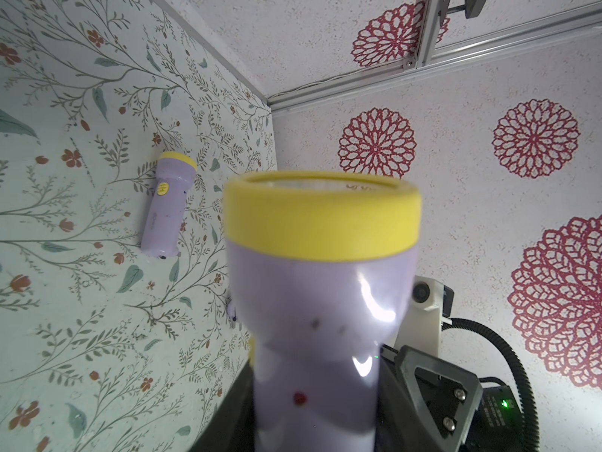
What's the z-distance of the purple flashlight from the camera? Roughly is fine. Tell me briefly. Roughly 30 cm.
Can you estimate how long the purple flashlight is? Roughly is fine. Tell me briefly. Around 12 cm long.
